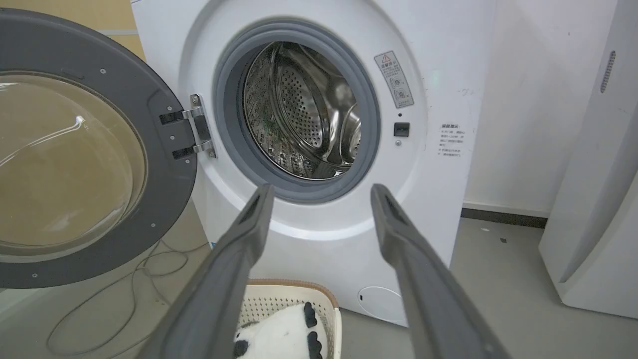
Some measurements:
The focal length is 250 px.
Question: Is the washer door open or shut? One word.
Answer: Open

Question: Estimate the distance that separates the spot at pixel (74, 164) and the surface at (360, 27).
Answer: ~46.9 cm

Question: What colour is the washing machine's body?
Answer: The washing machine's body is white.

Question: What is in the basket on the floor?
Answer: A white cloth item with black parts is in the basket.

Question: The surface at (427, 204) vs the surface at (585, 218): is the first one farther from the camera?
Answer: no

Question: Distance, the surface at (289, 275) to the surface at (427, 204)?
Answer: ~39.7 cm

Question: I wonder if the surface at (144, 265) is further away from the camera than the surface at (85, 178).
Answer: yes

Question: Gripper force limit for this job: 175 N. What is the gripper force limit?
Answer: The gripper force limit is 175 N.

